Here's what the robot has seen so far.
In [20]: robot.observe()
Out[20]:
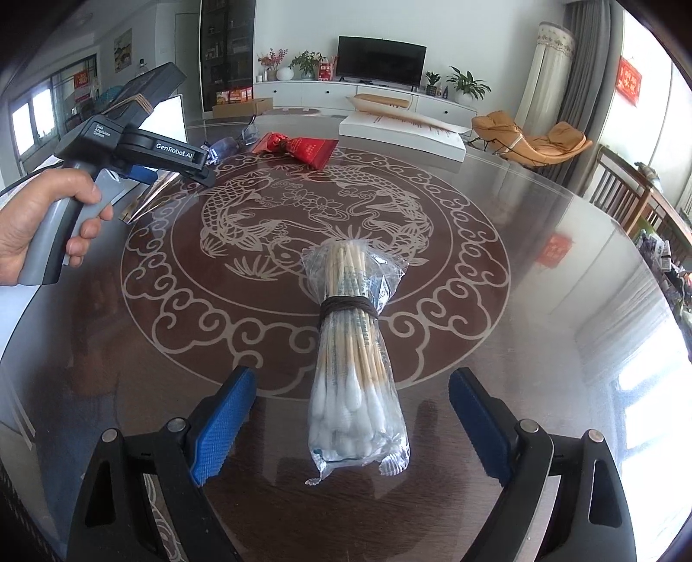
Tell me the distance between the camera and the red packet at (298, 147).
27.5 cm

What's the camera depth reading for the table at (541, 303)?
17.8 cm

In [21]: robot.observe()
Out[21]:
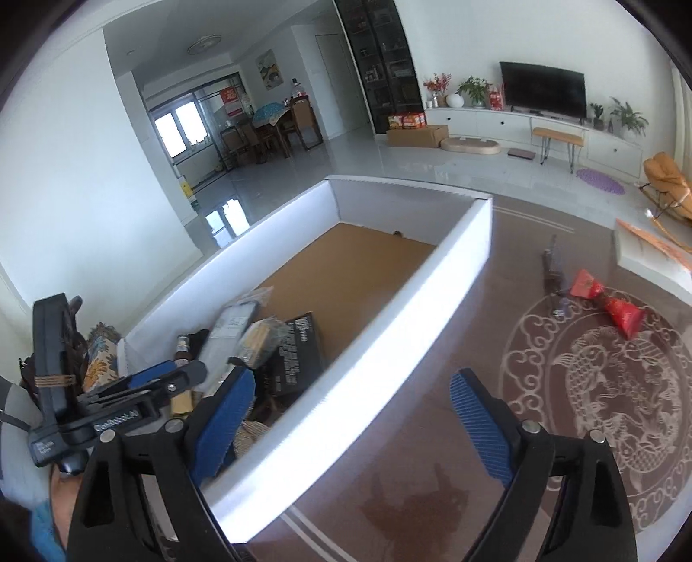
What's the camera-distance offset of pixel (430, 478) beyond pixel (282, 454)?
3.5 cm

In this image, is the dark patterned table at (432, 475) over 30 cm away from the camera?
no

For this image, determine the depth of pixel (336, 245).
46.3 cm

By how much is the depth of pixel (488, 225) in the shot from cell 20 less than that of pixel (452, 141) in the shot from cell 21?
202.4 cm

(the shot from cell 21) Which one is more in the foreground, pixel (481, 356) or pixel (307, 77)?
pixel (481, 356)

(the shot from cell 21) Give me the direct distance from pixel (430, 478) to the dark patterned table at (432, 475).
0.3 cm

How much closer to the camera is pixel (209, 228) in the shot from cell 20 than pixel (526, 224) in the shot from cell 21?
17.7 cm

